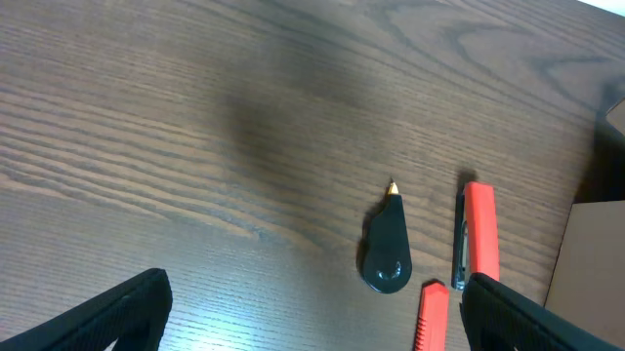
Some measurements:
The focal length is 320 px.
distance from camera to pixel 84,312?
0.066 m
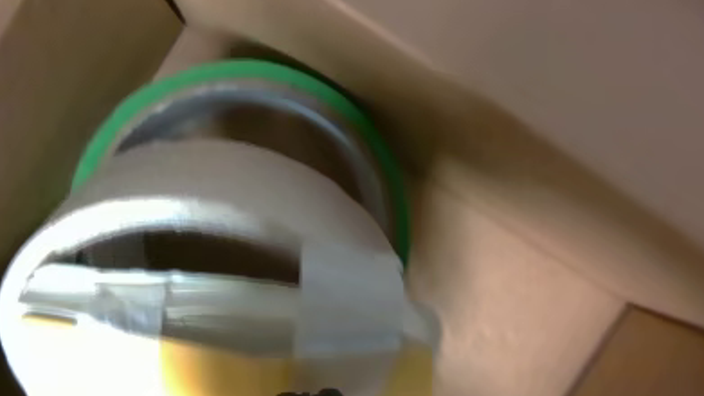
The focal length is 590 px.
distance from camera to pixel 184,152?
0.112 m
